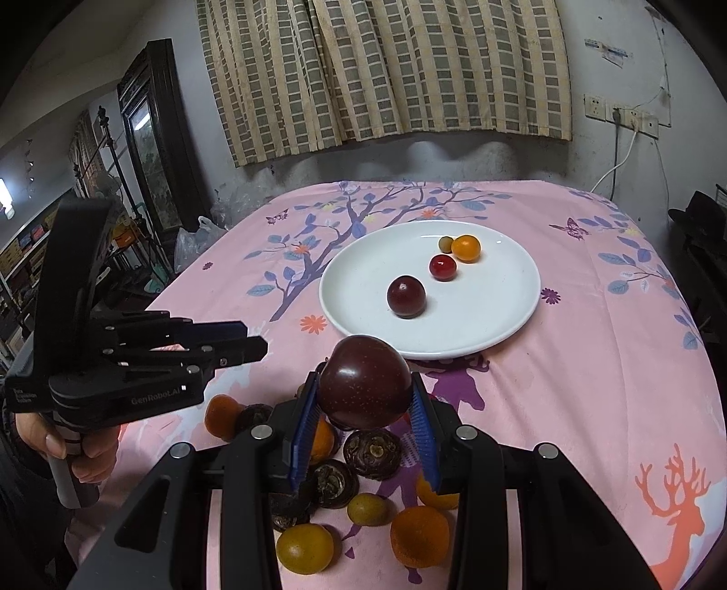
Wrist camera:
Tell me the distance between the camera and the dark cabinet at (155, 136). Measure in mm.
about 988 mm

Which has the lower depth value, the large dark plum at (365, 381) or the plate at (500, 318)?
the large dark plum

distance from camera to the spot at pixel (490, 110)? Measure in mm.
about 686 mm

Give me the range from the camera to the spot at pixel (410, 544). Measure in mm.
about 117 mm

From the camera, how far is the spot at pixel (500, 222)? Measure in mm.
about 416 mm

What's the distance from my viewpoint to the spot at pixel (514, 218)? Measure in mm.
about 417 mm

